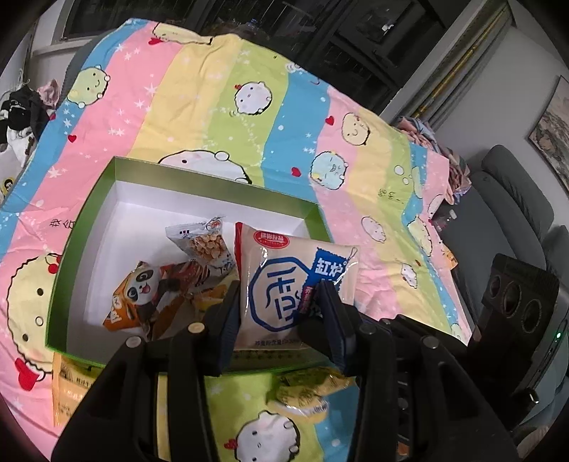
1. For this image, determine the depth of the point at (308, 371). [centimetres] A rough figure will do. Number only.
18
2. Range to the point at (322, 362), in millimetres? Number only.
183
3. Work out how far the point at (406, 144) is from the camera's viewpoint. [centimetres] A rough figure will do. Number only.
60
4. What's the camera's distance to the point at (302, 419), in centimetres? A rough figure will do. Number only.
15
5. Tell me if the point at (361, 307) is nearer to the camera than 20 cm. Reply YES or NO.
NO
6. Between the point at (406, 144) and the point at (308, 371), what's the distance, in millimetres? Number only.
710
